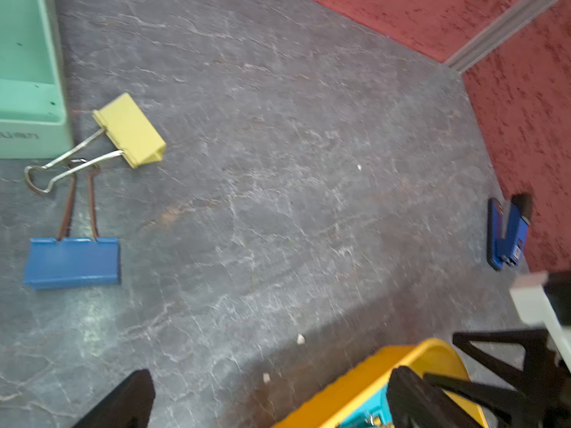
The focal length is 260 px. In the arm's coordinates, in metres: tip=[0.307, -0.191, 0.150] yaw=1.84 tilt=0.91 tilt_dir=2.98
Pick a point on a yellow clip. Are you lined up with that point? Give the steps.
Yellow clip: pixel (130, 129)
Where the gripper would land if it went straight down: (188, 351)
Error right in the image ≈ -0.067 m
Error up in the image ≈ 0.164 m
Image right, in the arm's axes = (cos(yaw), sin(yaw)) = (cos(1.84), sin(1.84)) = (-0.266, 0.964)
Image up, in the arm's axes = (-sin(yaw), cos(yaw)) = (-0.964, -0.266)
Move = error right · image right + error up · image up = -0.067 · (-0.266, 0.964) + 0.164 · (-0.964, -0.266) = (-0.140, -0.108) m
Goal = tip + move = (0.307, -0.191) + (-0.140, -0.108) = (0.167, -0.299) m
Length of the move = √((-0.140)² + (-0.108)²) = 0.177 m
Lined up (within 0.02 m)? 0.177 ≥ 0.02, so no
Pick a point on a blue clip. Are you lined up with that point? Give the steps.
Blue clip: pixel (71, 262)
Where the gripper would land if it went straight down: (188, 351)
Error right in the image ≈ -0.086 m
Error up in the image ≈ 0.056 m
Image right, in the arm's axes = (cos(yaw), sin(yaw)) = (cos(1.84), sin(1.84)) = (-0.266, 0.964)
Image up, in the arm's axes = (-sin(yaw), cos(yaw)) = (-0.964, -0.266)
Move = error right · image right + error up · image up = -0.086 · (-0.266, 0.964) + 0.056 · (-0.964, -0.266) = (-0.031, -0.098) m
Goal = tip + move = (0.307, -0.191) + (-0.031, -0.098) = (0.276, -0.289) m
Length of the move = √((-0.031)² + (-0.098)²) = 0.103 m
Lined up (within 0.02 m)? 0.103 ≥ 0.02, so no
